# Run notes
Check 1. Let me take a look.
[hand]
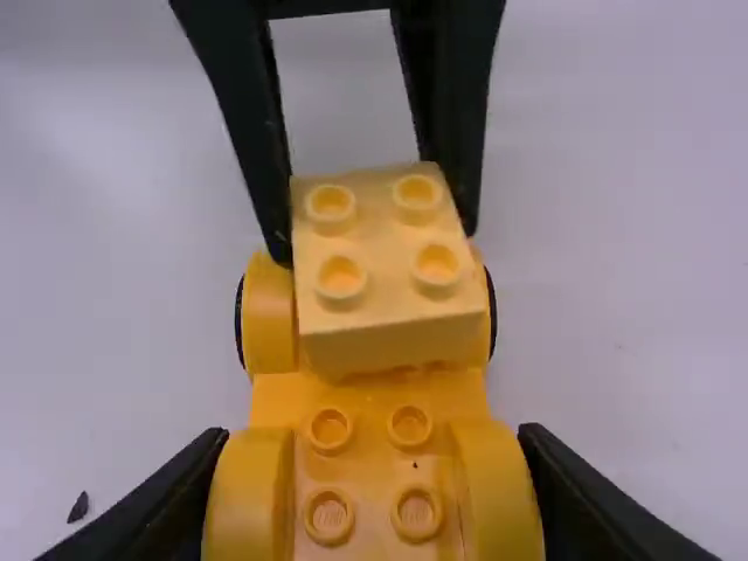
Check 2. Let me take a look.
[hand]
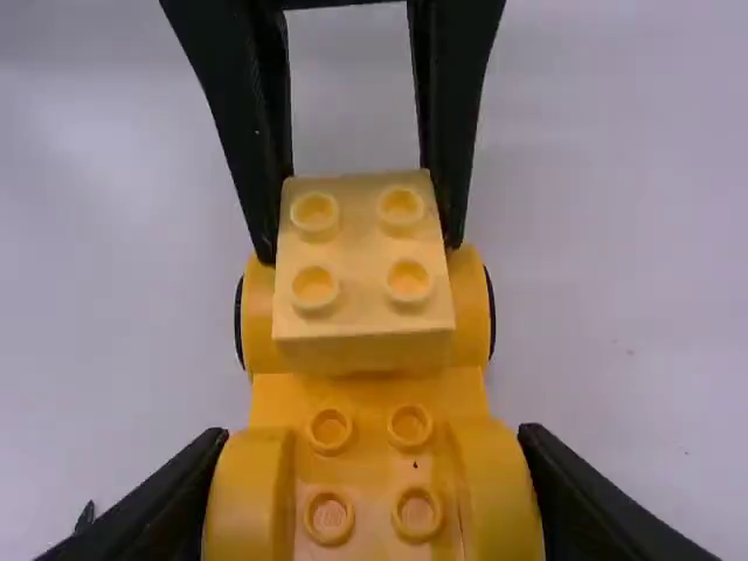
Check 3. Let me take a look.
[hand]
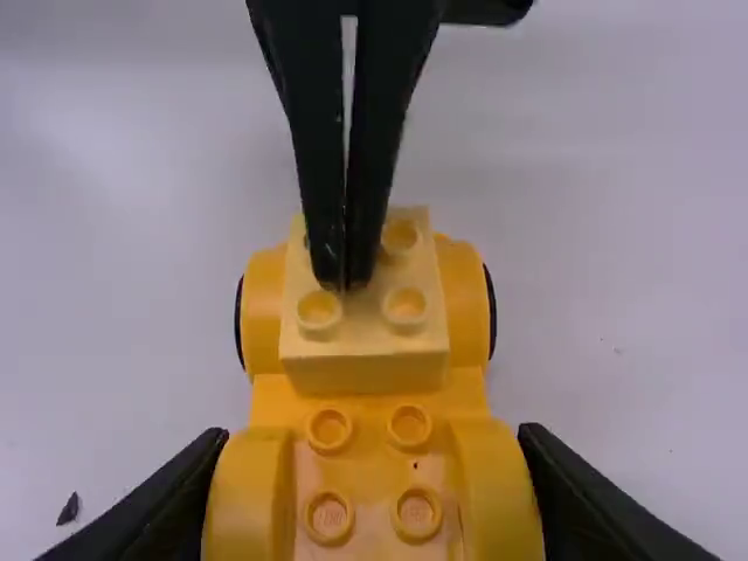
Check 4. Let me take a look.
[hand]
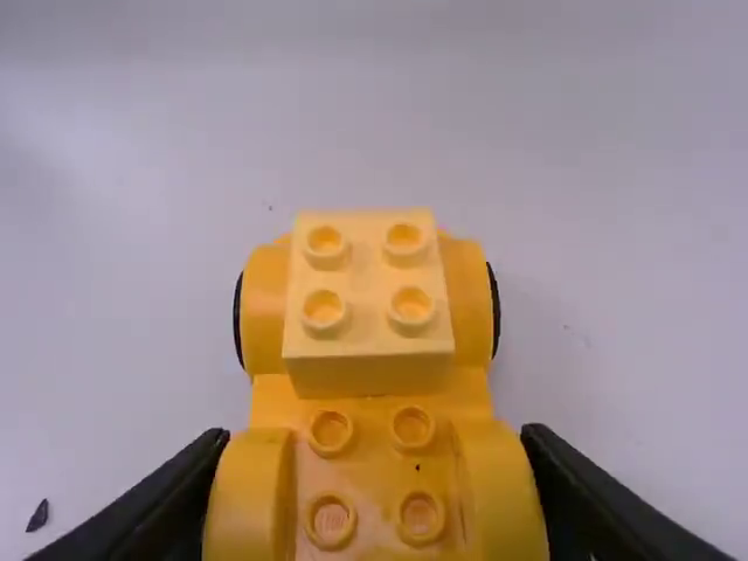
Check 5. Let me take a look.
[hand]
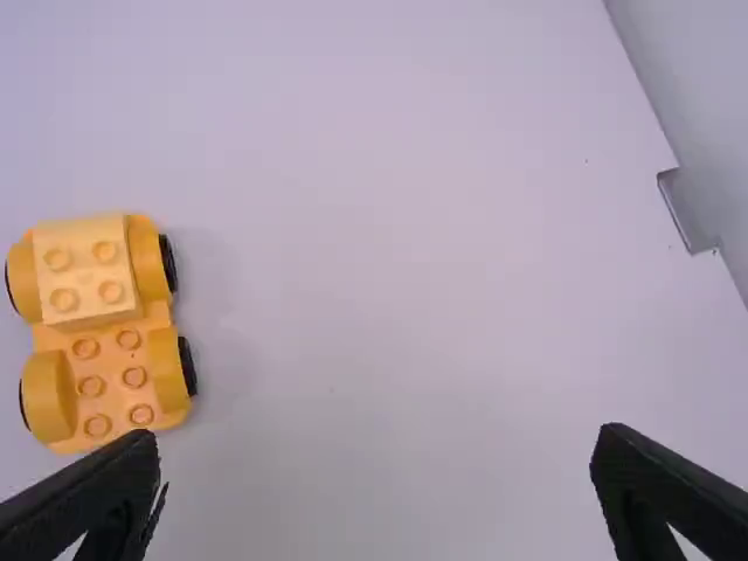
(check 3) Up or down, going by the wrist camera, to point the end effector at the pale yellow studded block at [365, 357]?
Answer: up
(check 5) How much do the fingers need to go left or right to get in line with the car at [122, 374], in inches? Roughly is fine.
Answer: left: 4 in
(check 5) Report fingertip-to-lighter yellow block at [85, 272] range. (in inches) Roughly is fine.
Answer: about 6 in
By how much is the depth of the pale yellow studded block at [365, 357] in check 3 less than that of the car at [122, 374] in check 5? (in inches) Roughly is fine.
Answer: 4 in
